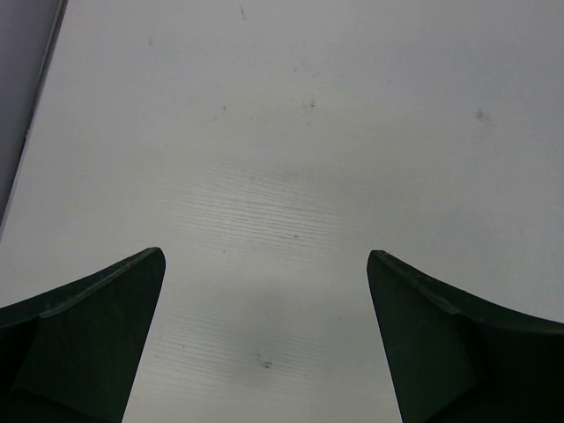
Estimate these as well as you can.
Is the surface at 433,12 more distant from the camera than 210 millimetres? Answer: Yes
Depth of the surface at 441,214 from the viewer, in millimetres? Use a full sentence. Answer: In camera coordinates, the surface at 441,214 has a depth of 359 millimetres.
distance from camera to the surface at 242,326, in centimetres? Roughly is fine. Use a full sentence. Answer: The depth of the surface at 242,326 is 34 centimetres.
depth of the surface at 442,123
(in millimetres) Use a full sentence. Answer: The surface at 442,123 appears at a camera distance of 373 millimetres.
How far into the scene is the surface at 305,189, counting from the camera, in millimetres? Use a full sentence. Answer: The distance between the lens and the surface at 305,189 is 355 millimetres.
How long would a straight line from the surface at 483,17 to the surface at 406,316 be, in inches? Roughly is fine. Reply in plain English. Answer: Straight-line distance, the surface at 483,17 to the surface at 406,316: 17 inches.
